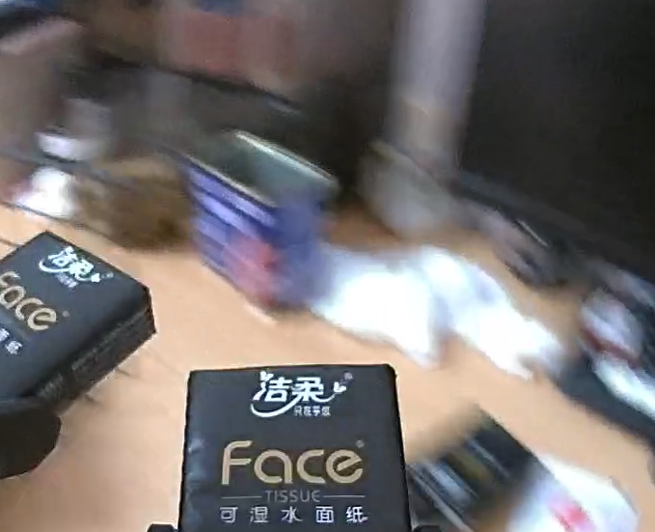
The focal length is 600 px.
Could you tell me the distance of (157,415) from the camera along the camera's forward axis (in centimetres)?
30.6

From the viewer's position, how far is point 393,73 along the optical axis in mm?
481

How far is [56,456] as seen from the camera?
27.6cm

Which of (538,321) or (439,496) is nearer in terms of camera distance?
(439,496)

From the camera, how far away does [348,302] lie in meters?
0.373

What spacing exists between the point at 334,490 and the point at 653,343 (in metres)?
0.326

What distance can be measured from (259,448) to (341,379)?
0.024m

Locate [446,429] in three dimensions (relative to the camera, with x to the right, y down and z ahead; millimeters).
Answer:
(66, 88, 316)

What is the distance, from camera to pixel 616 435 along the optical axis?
0.322 m

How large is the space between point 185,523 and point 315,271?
0.282 meters

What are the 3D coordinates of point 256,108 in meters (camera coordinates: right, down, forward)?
(-0.049, -0.113, 0.412)

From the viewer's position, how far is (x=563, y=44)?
0.264 metres

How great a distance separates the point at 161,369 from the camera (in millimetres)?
337

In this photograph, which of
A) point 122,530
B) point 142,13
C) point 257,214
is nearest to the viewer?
point 122,530

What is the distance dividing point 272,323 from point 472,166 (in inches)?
6.22

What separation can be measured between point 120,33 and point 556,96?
0.357 meters

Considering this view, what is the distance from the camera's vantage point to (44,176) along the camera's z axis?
463 millimetres

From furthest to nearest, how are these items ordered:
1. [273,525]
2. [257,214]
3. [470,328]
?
[470,328], [257,214], [273,525]

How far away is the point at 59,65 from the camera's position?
1.570 feet

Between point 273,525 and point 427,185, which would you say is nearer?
point 273,525

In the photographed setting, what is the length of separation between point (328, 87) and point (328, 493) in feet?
1.155

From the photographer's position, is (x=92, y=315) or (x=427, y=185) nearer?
(x=92, y=315)

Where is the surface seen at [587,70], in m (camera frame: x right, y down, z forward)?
(0.126, -0.100, 0.262)
